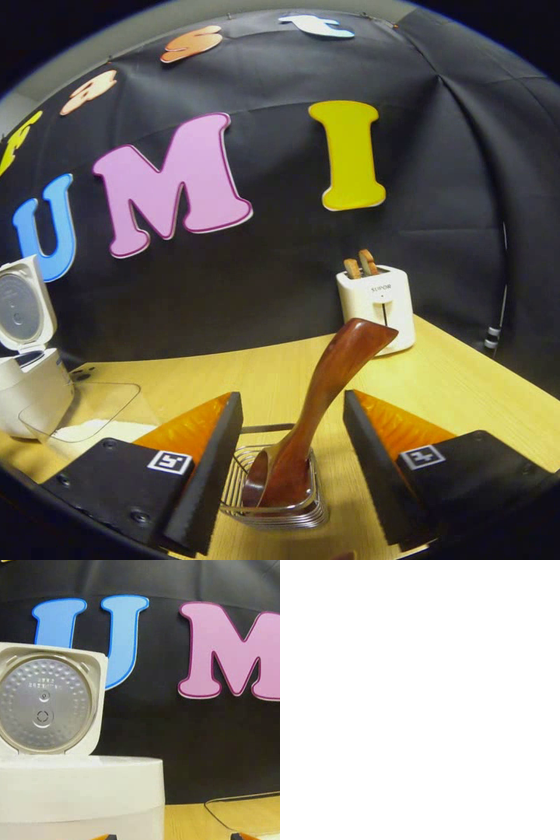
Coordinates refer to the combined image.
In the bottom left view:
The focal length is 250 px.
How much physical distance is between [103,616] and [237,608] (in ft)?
1.224

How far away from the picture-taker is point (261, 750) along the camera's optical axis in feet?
2.012

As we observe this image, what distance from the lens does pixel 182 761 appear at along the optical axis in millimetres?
618

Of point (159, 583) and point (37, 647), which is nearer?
point (37, 647)

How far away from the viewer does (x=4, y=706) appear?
1.269 ft

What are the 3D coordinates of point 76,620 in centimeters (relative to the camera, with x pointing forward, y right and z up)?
(61.6, -17.7, 24.8)

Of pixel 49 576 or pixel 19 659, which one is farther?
pixel 49 576

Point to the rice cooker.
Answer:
[48,814]

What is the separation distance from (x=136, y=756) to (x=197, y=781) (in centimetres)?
19.2

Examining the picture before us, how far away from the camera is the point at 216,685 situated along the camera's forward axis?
23.76 inches

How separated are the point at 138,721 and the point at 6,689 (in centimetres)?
34.1

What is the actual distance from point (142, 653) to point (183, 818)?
482 mm

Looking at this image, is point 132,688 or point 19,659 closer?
point 19,659

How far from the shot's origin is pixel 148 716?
616 mm

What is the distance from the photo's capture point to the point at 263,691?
0.595 m

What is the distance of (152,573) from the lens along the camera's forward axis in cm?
63.8

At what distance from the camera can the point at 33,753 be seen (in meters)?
0.399

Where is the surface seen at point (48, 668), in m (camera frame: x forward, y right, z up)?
(0.417, -0.169, 0.067)
